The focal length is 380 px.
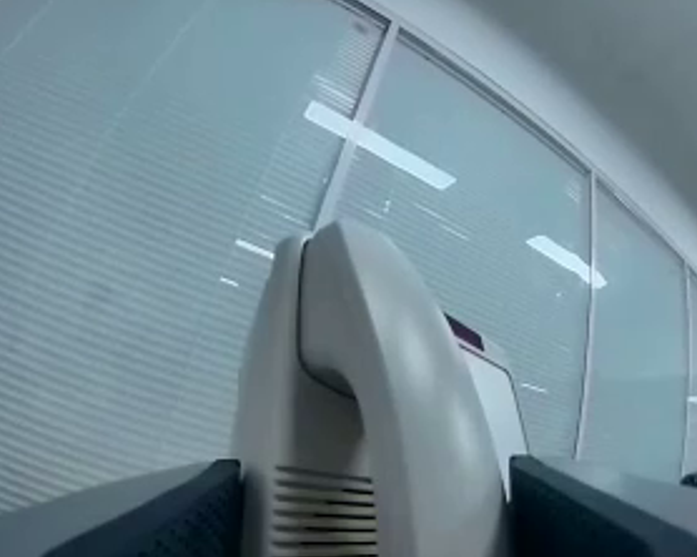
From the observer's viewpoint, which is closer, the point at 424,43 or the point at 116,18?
the point at 116,18

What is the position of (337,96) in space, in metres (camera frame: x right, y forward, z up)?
(-0.038, 1.048, 0.532)

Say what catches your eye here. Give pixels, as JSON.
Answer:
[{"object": "grey-white handset", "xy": [354, 402]}]

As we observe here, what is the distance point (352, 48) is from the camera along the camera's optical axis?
1.11 m

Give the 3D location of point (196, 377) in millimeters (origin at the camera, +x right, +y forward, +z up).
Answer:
(-320, 759, -207)

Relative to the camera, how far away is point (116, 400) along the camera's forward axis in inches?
26.95

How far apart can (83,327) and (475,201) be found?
1124 millimetres

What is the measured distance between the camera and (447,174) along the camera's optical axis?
115.7 cm

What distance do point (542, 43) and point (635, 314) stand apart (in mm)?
1472

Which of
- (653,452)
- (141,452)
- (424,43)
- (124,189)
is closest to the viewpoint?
(141,452)

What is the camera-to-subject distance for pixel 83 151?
0.75m

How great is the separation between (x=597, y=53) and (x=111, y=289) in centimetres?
285.1

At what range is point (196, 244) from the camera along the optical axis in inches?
32.10

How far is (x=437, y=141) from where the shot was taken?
117.1 centimetres

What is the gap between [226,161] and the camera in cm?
88.0

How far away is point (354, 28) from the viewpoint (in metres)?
1.14

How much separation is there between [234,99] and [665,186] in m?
2.63

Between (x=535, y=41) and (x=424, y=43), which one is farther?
(x=535, y=41)
